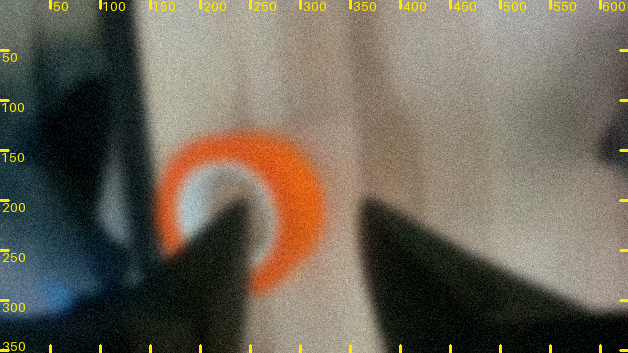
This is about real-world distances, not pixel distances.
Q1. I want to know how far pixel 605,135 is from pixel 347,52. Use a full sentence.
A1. The actual distance between pixel 605,135 and pixel 347,52 is close to 0.086m.

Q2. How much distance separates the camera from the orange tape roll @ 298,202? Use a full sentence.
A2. Measured from the camera, the orange tape roll @ 298,202 is 0.161m away.

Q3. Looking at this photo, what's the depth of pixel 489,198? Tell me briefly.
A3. Pixel 489,198 appears at a camera distance of 0.160m.

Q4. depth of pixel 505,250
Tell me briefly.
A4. In this image, the depth of pixel 505,250 is roughly 0.162m.

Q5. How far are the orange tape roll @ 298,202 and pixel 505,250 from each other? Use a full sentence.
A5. The direct distance between the orange tape roll @ 298,202 and pixel 505,250 works out to 0.072m.

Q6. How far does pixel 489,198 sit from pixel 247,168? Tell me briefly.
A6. The distance of pixel 247,168 from pixel 489,198 is about 0.084m.

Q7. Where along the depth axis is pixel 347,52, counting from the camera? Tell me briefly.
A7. Looking through the camera, pixel 347,52 is about 0.165m away.

